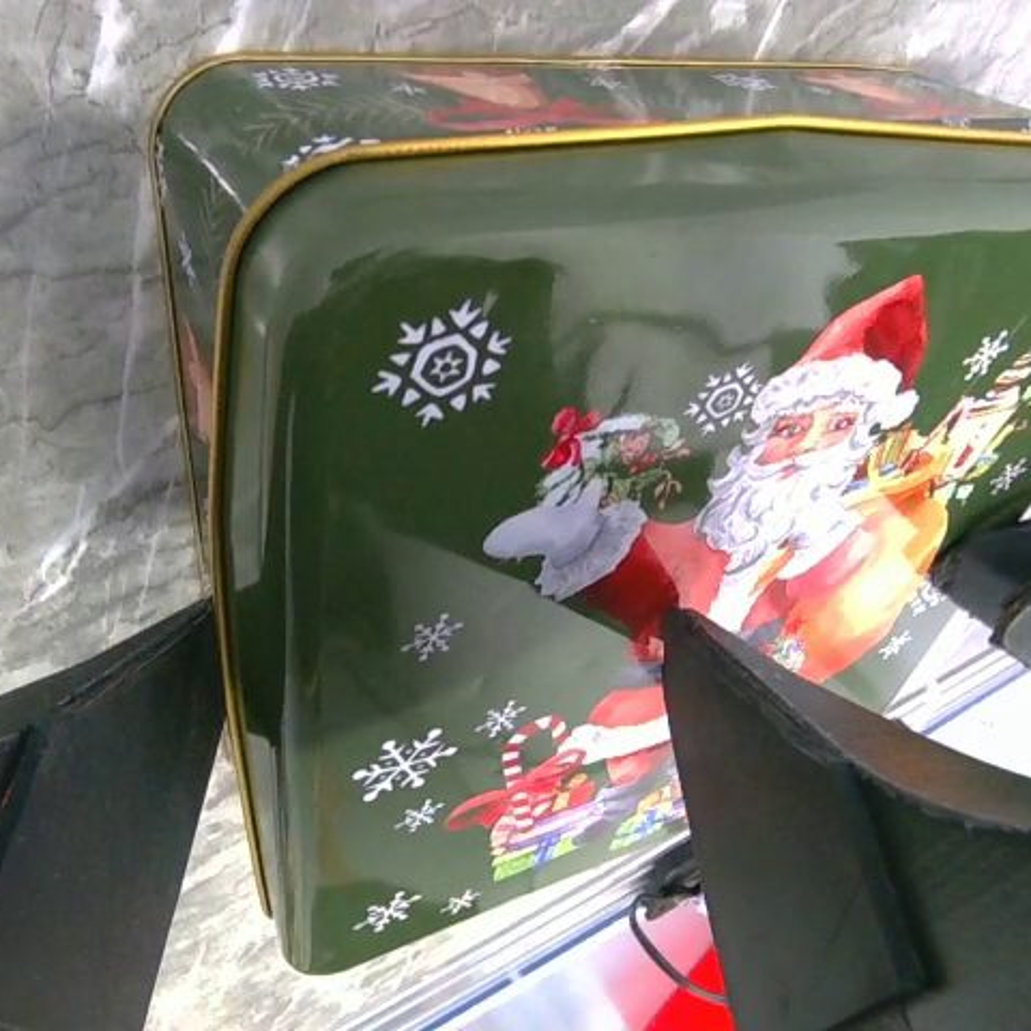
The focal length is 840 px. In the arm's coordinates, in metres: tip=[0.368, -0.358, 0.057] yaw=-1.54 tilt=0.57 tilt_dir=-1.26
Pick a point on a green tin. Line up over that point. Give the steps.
Green tin: pixel (561, 353)
Going straight down, the gripper lands at: (446, 620)
Offset right in the image ≈ 0.006 m
Offset up in the image ≈ 0.063 m
Image right, in the arm's axes = (cos(yaw), sin(yaw)) = (cos(-1.54), sin(-1.54)) = (0.031, -1.000)
Image up, in the arm's axes = (-sin(yaw), cos(yaw)) = (1.000, 0.031)
Move = offset right × image right + offset up × image up = 0.006 × (0.031, -1.000) + 0.063 × (1.000, 0.031) = (0.063, -0.004) m
Target = tip + move = (0.368, -0.358) + (0.063, -0.004) = (0.431, -0.362) m
Length of the move = √(0.063² + (-0.004)²) = 0.063 m
Lined up before the move (within 0.02 m)? 0.063 ≥ 0.02, so no
